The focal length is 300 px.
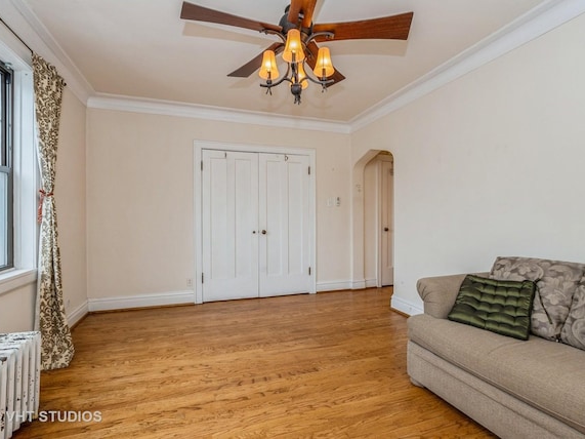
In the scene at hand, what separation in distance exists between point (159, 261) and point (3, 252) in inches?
70.5

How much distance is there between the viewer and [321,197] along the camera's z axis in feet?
15.7

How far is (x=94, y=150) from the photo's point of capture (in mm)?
3721

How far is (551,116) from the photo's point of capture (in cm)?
228

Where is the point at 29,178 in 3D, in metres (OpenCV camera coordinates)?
(-2.19, -0.33, 2.42)

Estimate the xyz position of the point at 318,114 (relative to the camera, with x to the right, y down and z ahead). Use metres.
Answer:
(0.37, -1.53, 4.39)

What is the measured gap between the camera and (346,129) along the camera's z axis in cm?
492

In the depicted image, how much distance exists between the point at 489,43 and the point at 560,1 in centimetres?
52

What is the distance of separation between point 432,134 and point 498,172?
882 millimetres

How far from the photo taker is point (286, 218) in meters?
4.60

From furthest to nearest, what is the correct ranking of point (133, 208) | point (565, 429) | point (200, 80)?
point (133, 208)
point (200, 80)
point (565, 429)

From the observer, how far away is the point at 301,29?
1872 millimetres

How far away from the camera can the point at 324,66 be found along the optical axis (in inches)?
78.9

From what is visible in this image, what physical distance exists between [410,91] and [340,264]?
2674 millimetres

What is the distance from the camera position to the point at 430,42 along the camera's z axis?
264 cm

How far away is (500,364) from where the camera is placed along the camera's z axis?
1599mm

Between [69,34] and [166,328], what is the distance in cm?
288

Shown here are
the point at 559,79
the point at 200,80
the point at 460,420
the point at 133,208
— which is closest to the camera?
the point at 460,420

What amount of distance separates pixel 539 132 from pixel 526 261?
99 centimetres

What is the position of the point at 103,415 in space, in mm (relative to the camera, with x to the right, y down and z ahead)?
(-1165, 1211, 1816)

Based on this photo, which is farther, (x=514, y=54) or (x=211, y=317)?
(x=211, y=317)

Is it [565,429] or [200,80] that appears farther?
[200,80]
